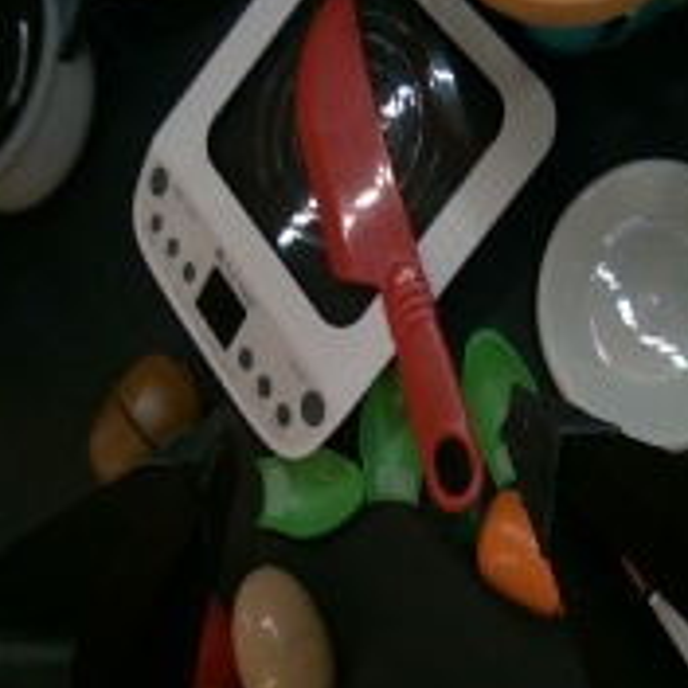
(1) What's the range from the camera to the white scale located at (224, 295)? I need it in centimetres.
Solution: That's 30.1 cm.
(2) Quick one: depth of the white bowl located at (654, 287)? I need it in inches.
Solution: That's 10.8 in.
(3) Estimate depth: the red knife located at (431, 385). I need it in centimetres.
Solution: The camera is 26.3 cm from the red knife located at (431, 385).
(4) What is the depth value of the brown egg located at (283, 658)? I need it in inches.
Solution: Its depth is about 10.4 in.
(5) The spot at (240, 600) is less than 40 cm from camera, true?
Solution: yes
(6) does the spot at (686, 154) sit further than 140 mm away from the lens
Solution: yes
